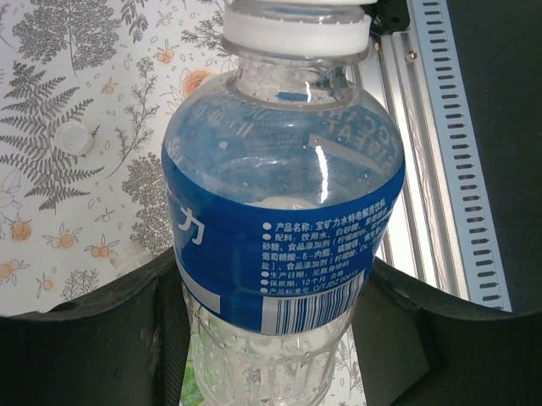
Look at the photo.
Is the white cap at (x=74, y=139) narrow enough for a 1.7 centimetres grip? nope
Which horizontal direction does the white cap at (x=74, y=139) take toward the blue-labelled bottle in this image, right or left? right
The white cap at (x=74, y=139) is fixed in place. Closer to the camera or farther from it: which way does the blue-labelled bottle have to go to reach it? farther
